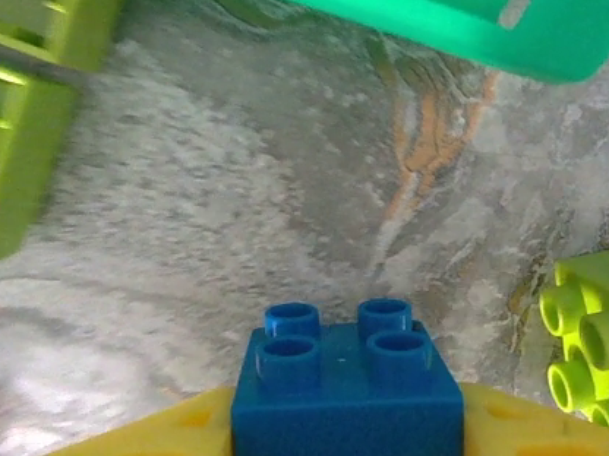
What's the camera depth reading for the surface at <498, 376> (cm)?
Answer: 11.9
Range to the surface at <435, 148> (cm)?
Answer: 11.0
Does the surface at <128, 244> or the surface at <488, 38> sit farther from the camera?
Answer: surface at <128, 244>
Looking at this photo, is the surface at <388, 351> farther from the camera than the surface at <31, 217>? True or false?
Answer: False
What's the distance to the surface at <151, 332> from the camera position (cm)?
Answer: 11.5
